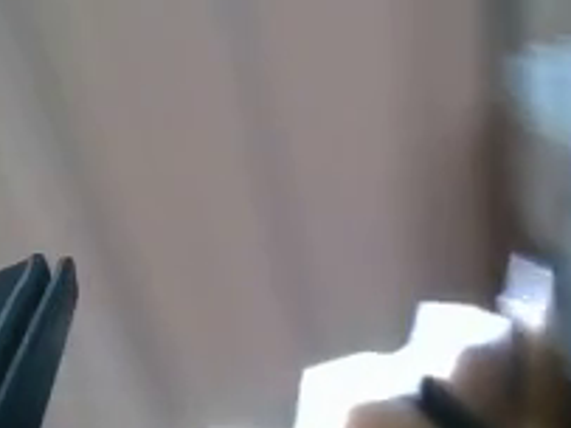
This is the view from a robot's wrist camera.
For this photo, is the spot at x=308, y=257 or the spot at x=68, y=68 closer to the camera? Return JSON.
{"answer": "spot at x=68, y=68"}

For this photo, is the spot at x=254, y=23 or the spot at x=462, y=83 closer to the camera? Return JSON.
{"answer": "spot at x=254, y=23"}

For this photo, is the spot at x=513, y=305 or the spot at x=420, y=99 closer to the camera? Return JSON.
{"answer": "spot at x=420, y=99"}

